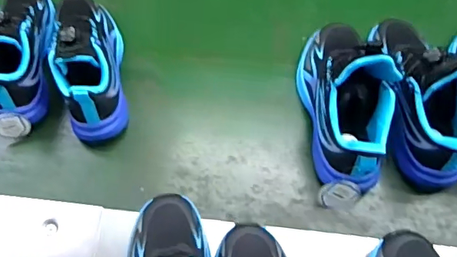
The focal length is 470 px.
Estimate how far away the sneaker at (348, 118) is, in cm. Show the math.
Edges: (353, 28), (322, 184)
Real span parallel to the image plane ≈ 19.2 cm
Span in pixels = √((353 - 322)² + (184 - 28)²) = 159 px
Distance = focal length × real span / span in pixels = 470 × 19.2 / 159 = 56.8 cm
